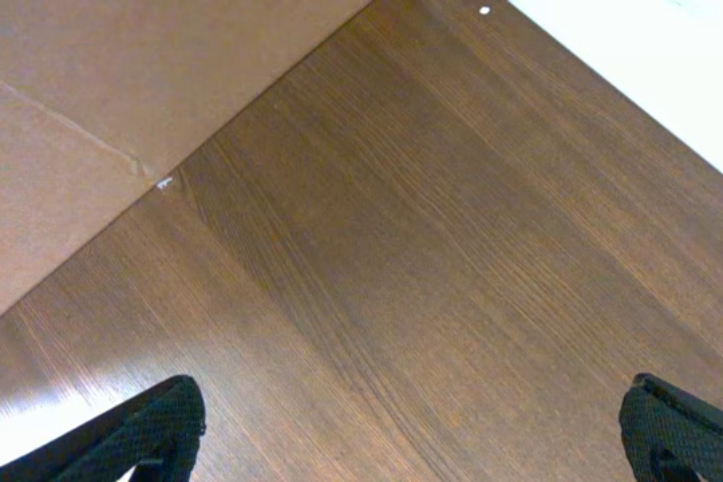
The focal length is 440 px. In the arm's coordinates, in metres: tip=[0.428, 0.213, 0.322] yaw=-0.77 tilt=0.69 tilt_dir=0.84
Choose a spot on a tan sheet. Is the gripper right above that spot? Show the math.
Tan sheet: pixel (71, 134)
Spot straight below the gripper: (431, 358)
Offset right in the image ≈ -0.320 m
Offset up in the image ≈ 0.192 m
Image right, in the arm's axes = (cos(yaw), sin(yaw)) = (cos(-0.77), sin(-0.77)) = (0.718, -0.696)
Image up, in the arm's axes = (-sin(yaw), cos(yaw)) = (0.696, 0.718)
Move = offset right × image right + offset up × image up = -0.320 × (0.718, -0.696) + 0.192 × (0.696, 0.718) = (-0.096, 0.361) m
Target = tip + move = (0.428, 0.213) + (-0.096, 0.361) = (0.332, 0.574) m
Length of the move = √((-0.096)² + 0.361²) = 0.374 m
Lined up (within 0.02 m)? 0.374 ≥ 0.02, so no
